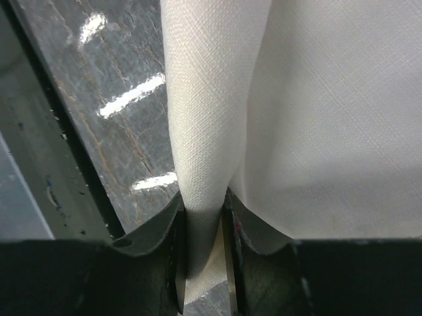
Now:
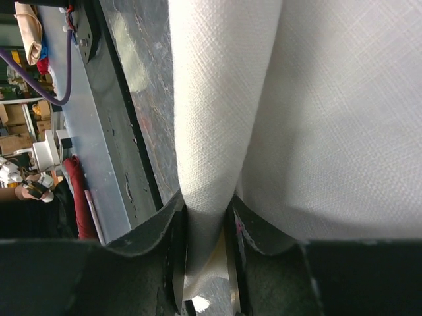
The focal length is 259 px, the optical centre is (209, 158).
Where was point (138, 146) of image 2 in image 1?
[69, 143]
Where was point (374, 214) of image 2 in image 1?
[376, 197]
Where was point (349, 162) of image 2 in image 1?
[358, 158]
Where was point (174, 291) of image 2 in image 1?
on the gripper
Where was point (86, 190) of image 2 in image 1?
out of view
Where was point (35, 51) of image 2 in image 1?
out of view
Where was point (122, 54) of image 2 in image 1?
[40, 27]
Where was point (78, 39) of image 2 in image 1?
out of view
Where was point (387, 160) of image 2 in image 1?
[392, 156]
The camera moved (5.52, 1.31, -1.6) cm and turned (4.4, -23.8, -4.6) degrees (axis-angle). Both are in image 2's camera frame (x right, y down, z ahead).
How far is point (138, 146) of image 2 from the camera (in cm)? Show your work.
In image 1: (69, 143)
Lens distortion: small
Corrected for the turn = (69, 143) rotated by (-4.4, 23.8, 4.6) degrees = (189, 158)
Parallax in x = 189 - 138 = 51 px
Pixels from centre = 189 - 209 = -20 px
Depth = (focal length * move right - pixels from centre * move ahead) / parallax = (259 * 5.52 - (-20) * (-1.6)) / 51 = (1429.68 - 32) / 51 = 1397.68 / 51 = 27.4 cm
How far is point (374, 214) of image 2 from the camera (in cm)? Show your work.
In image 1: (376, 197)
Lens distortion: small
Corrected for the turn = (376, 197) rotated by (-4.4, 23.8, 4.6) degrees = (602, 271)
Parallax in x = 602 - 374 = 228 px
Pixels from centre = 602 - 209 = 393 px
Depth = (focal length * move right - pixels from centre * move ahead) / parallax = (259 * 5.52 - 393 * (-1.6)) / 228 = (1429.68 - (-628.8)) / 228 = 2058.48 / 228 = 9.0 cm
